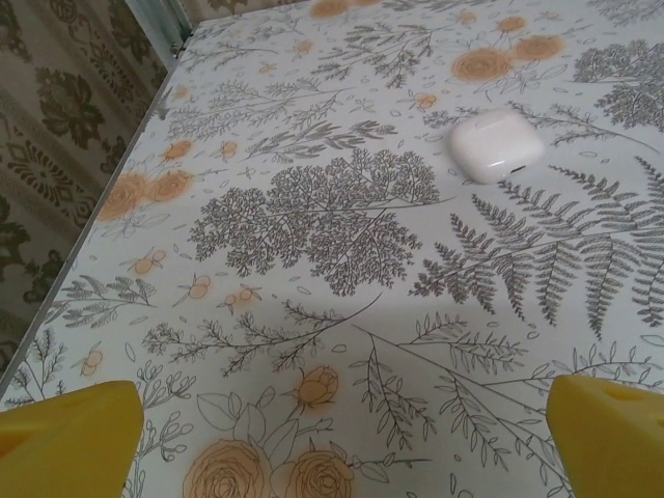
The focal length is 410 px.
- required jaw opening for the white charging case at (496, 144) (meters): 0.043
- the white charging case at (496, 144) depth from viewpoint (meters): 0.219
